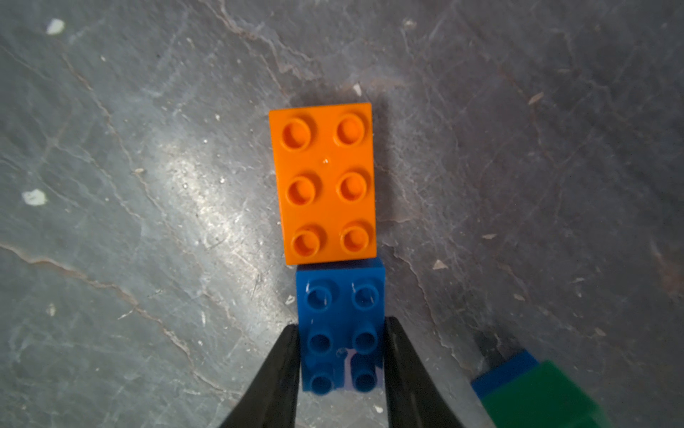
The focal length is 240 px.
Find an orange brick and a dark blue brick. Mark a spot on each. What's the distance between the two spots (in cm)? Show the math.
Orange brick: pixel (325, 182), depth ~ 7.7 cm
Dark blue brick: pixel (342, 296), depth ~ 8.6 cm
Gap in the image plane ~ 3.8 cm
Depth gap = 8.6 - 7.7 = 0.9 cm
Straight-line distance = sqrt(gap in the image plane**2 + depth gap**2) = sqrt(3.8**2 + 0.9**2) = 3.9 cm
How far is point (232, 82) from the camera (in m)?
0.088
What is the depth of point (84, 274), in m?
0.100
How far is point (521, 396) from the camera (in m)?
0.092
